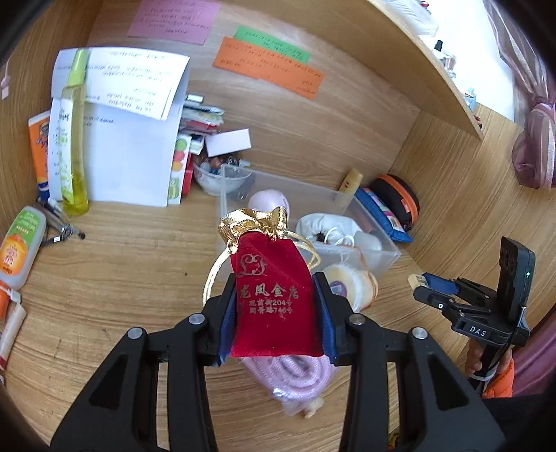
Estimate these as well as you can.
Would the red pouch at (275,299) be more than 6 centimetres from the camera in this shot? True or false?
true
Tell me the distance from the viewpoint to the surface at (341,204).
around 40.3 centimetres
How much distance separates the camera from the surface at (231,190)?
around 33.7 centimetres
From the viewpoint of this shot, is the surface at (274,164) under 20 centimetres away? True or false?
false
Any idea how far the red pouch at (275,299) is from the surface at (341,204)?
around 34.3 centimetres
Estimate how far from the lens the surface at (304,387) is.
around 13.6 centimetres
